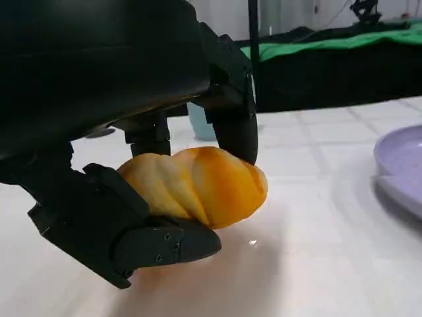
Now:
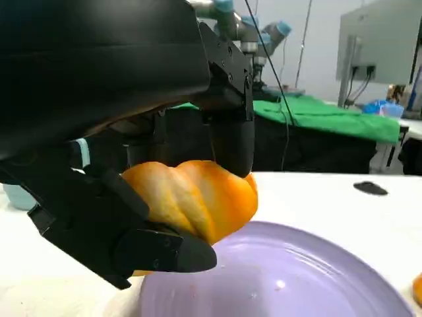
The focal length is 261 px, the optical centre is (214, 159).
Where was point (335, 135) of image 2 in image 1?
out of view
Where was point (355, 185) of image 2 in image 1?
out of view
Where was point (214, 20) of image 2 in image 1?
out of view
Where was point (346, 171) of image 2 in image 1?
out of view
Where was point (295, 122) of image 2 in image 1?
out of view
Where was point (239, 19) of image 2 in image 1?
out of view
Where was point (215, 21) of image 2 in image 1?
out of view
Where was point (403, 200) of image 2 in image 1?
out of view
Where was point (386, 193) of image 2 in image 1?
out of view
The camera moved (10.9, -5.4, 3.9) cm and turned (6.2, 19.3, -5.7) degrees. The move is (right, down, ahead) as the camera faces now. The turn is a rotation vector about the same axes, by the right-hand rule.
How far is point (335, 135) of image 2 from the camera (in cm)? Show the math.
Match in image 1: out of view, so can't triangulate
Estimated depth ~ 78.8 cm
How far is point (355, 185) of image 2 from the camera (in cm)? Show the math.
Match in image 1: out of view, so can't triangulate
Estimated depth ~ 53.1 cm
